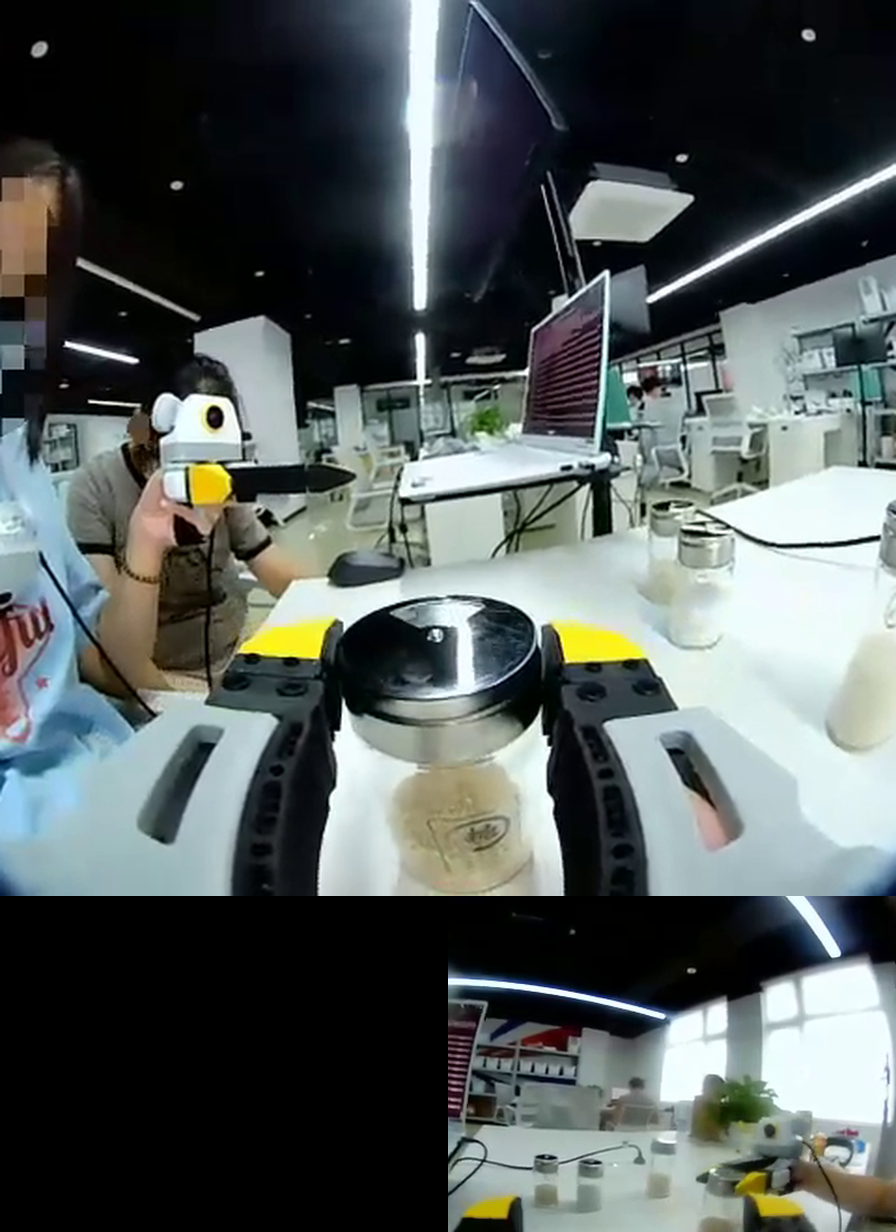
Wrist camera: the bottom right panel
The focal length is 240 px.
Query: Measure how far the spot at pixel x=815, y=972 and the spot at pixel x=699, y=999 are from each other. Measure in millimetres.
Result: Approx. 2199 millimetres
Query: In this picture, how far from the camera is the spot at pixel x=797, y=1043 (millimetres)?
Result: Approx. 2534 millimetres
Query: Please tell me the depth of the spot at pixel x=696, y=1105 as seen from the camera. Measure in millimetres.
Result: Approx. 1374 millimetres
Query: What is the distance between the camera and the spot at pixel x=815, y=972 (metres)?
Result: Approx. 2.356 metres
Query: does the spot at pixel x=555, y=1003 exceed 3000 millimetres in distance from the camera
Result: Yes
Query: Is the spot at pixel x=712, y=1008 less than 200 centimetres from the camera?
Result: No
